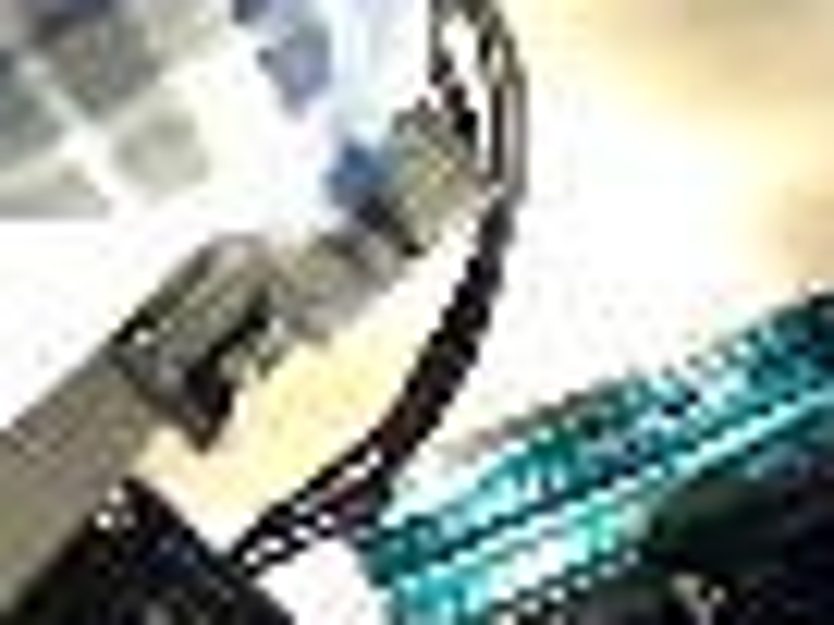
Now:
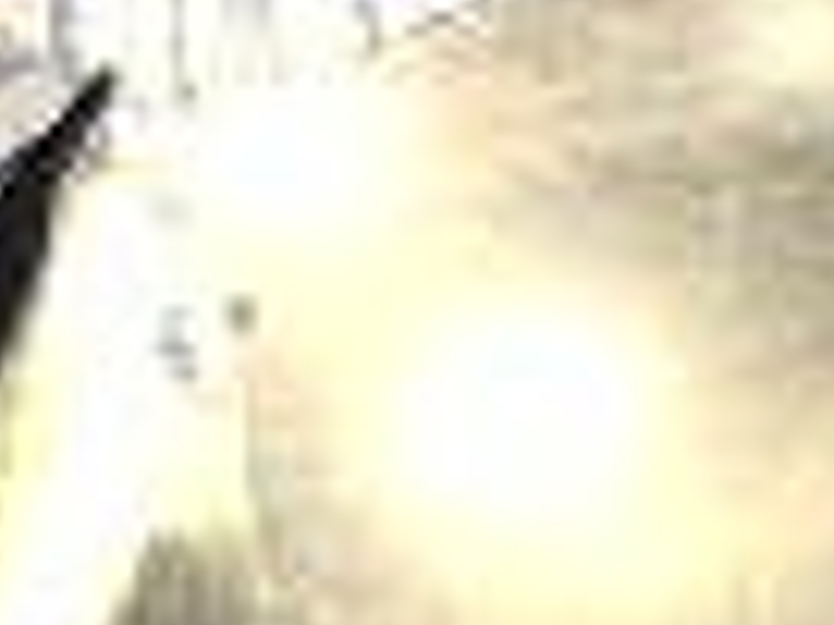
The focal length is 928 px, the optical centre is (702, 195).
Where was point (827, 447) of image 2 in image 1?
out of view
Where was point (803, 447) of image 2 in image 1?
out of view
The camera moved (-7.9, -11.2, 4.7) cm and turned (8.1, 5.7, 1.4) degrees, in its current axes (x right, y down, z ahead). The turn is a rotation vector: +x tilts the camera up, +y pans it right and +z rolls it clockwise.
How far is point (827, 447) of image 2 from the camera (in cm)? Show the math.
In image 1: out of view, so can't triangulate
Depth by eye ≈ 19.9 cm
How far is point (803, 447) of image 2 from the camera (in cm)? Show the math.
In image 1: out of view, so can't triangulate
Depth by eye ≈ 19.4 cm
